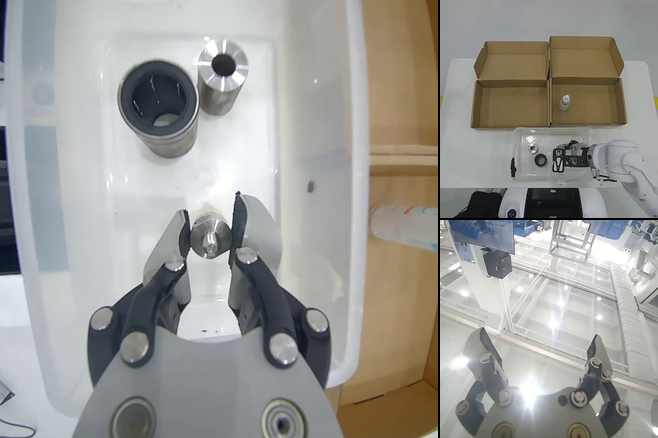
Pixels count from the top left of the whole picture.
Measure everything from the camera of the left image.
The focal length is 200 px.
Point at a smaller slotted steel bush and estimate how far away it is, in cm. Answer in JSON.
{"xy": [221, 82], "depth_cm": 14.6}
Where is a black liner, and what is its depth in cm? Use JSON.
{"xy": [160, 117], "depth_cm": 18.9}
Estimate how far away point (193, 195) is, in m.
0.20
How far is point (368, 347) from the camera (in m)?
0.24
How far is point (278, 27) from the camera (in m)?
0.18
